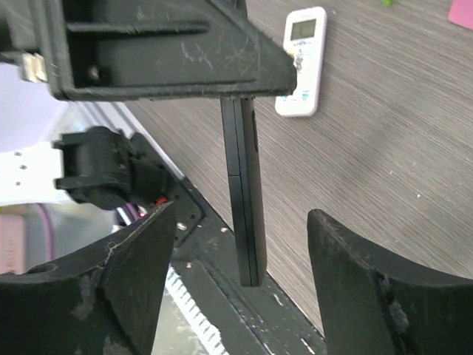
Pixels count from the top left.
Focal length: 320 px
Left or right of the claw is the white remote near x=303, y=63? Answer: Right.
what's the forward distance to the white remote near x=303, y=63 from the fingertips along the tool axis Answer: Approximately 26 centimetres.
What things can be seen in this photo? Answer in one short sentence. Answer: Black gripper parts, a thin black bar, a white remote, a wooden table, blurry robot-like equipment and a bit of something pink are in view.
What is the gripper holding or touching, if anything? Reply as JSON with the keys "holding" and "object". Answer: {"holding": true, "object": "a long, thin black bar"}
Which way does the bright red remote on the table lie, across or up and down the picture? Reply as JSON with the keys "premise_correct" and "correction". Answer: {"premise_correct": false, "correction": "The remote on the table is white, not red; it lies roughly up and down the picture."}
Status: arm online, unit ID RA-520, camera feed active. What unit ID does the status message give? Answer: RA-520
